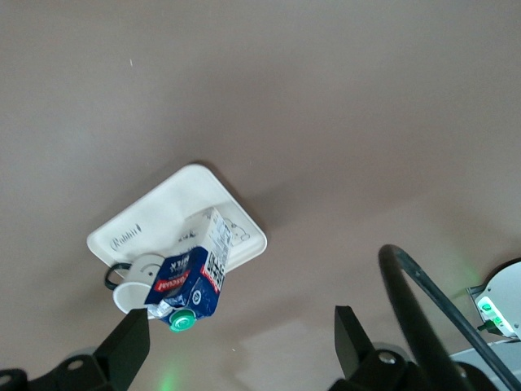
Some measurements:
Input: I'm curious how wide the green cap at (183,318) is. Report lengths in centimeters.
Output: 3 cm
Input: What's the z-distance of the cup from the camera (centimeters)?
Output: 59 cm
